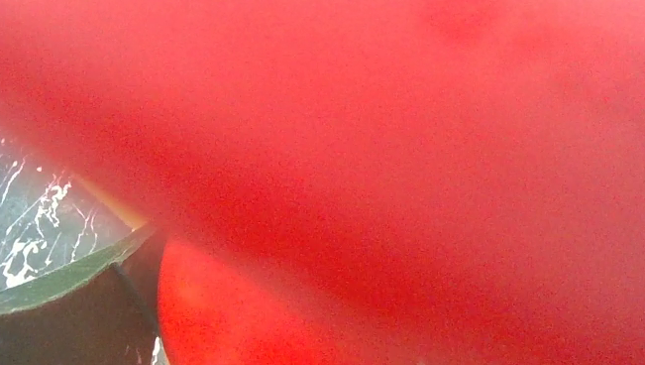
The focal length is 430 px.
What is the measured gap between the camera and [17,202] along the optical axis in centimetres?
38.0

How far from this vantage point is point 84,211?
0.375 metres

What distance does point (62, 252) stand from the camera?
0.364 metres

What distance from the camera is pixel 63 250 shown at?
0.365m

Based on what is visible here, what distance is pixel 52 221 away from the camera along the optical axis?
0.373 metres

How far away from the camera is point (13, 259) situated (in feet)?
1.194

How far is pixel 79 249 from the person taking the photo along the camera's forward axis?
0.364m

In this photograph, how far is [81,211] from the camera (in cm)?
37.6

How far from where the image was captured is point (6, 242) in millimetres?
369

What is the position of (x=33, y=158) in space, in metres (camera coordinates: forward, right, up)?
(0.393, -0.277, 0.023)
